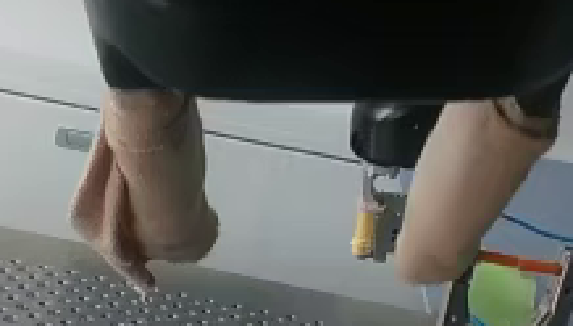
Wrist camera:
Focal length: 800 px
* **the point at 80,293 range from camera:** 0.53 meters.
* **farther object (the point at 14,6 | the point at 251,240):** The point at 14,6.
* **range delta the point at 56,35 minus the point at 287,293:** 0.57 meters.
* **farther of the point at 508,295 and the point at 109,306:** The point at 508,295.
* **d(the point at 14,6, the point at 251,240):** 0.51 meters.
